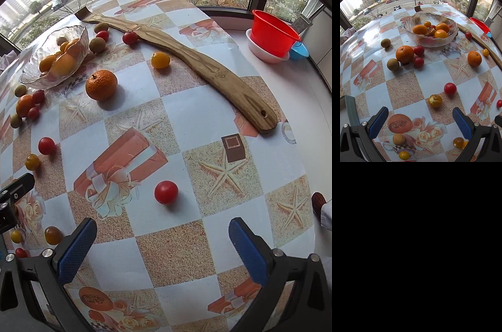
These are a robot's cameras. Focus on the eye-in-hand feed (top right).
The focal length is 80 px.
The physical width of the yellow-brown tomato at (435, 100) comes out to 0.023 metres.
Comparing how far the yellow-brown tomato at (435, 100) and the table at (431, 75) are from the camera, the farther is the table.
